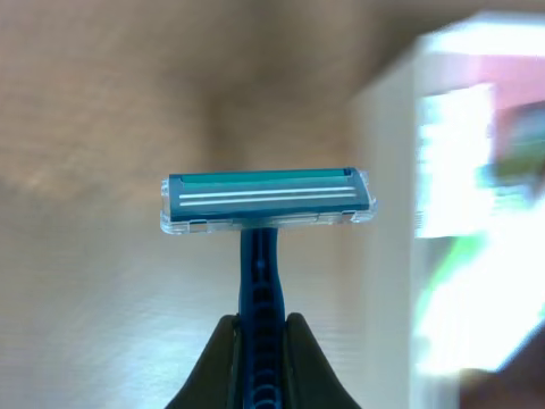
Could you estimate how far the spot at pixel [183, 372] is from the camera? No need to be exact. About 23 cm.
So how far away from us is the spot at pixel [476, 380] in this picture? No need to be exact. Maybe 24 cm.
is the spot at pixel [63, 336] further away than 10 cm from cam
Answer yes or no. Yes.
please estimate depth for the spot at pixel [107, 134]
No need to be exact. Its depth is about 23 cm.
